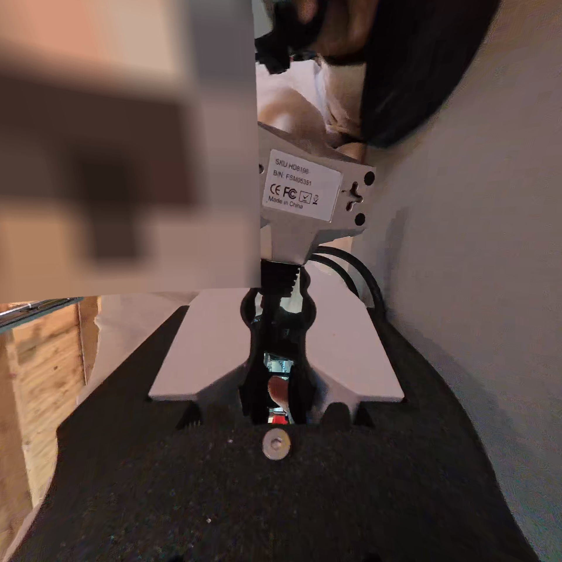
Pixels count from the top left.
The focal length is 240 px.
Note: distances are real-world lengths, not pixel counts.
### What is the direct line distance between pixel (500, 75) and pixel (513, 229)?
7.0 cm

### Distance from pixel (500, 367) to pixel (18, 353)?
397.9 cm

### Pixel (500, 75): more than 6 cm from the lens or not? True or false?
true

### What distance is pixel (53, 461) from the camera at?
320.1 cm

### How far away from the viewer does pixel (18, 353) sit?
260.8 cm

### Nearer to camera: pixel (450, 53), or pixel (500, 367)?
pixel (500, 367)

